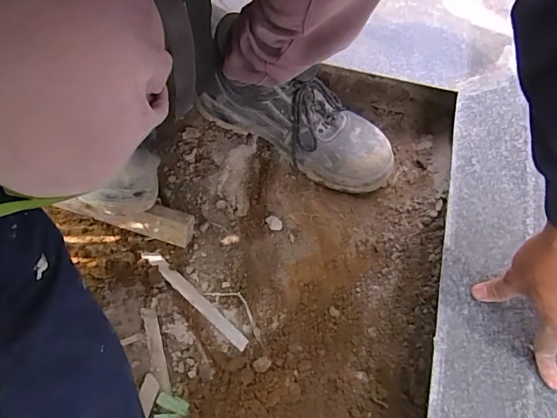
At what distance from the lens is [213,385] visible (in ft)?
1.646

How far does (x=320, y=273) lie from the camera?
55.2cm

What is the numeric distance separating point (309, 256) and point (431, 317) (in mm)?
169

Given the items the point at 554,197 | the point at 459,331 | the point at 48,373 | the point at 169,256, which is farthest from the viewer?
the point at 169,256

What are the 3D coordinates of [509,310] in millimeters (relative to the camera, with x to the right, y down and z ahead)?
(246, 108, 453)

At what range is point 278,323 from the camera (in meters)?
0.532

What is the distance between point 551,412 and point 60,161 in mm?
485

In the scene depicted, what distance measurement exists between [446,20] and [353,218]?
0.326 m

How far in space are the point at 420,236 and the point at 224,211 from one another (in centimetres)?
26.9

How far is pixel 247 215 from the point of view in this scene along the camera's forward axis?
0.582 metres

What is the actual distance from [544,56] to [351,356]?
0.374 m

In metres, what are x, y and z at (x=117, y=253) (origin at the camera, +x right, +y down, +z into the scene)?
(-0.205, 0.057, 0.543)

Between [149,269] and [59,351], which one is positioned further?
[149,269]

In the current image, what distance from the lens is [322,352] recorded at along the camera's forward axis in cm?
51.2

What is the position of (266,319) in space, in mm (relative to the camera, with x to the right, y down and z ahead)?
(-15, 139, 534)

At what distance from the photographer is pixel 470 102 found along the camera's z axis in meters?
0.563

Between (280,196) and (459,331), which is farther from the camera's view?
(280,196)

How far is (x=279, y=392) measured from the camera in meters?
0.487

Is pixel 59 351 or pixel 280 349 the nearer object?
pixel 59 351

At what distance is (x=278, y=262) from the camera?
0.559m

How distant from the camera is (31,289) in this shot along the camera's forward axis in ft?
0.898

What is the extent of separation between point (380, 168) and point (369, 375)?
0.259 m

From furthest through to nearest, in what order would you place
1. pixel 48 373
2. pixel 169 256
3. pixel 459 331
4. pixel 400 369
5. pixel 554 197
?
1. pixel 169 256
2. pixel 400 369
3. pixel 459 331
4. pixel 554 197
5. pixel 48 373
